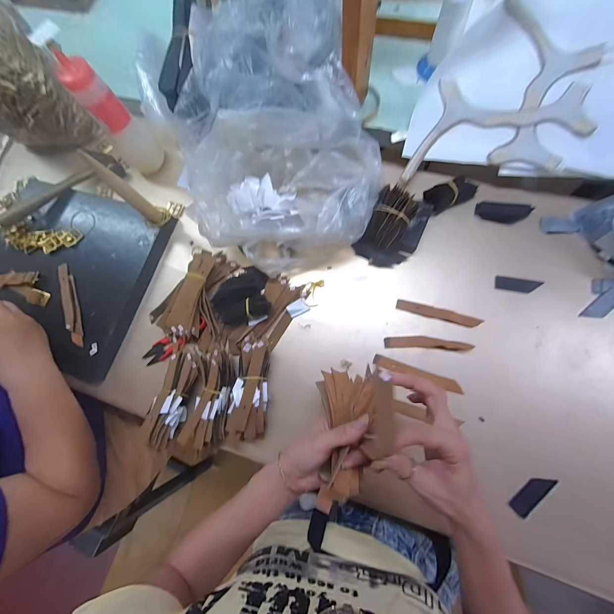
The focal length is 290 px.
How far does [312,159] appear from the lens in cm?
42.8

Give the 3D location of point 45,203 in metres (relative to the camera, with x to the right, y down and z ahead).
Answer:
(-0.458, -0.182, 0.501)

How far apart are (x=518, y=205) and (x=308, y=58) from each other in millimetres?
384

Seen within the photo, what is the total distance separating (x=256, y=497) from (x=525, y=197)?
0.582 metres

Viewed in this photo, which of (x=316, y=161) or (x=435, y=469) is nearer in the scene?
(x=435, y=469)

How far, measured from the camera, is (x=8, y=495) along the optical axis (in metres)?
0.329

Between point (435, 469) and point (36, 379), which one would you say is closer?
point (435, 469)

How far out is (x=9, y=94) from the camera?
46.2 centimetres

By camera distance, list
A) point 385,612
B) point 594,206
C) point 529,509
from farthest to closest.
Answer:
point 594,206
point 529,509
point 385,612

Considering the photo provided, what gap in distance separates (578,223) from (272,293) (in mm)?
481

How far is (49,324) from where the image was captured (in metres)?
0.459

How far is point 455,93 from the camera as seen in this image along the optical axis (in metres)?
0.463

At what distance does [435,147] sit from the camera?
0.464 meters

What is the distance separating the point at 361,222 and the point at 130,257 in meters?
0.381

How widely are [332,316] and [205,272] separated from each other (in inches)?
8.27

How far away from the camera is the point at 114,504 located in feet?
1.739

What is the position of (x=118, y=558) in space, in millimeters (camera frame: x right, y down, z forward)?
(-662, 880, 1000)

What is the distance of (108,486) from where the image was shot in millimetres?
517

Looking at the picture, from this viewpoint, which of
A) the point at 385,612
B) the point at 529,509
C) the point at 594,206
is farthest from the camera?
the point at 594,206

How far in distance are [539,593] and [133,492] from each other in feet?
2.776

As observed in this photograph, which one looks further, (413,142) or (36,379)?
(413,142)

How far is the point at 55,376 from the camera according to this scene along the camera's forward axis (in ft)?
1.255

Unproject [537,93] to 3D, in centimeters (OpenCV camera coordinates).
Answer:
(35.6, -33.0, 44.1)
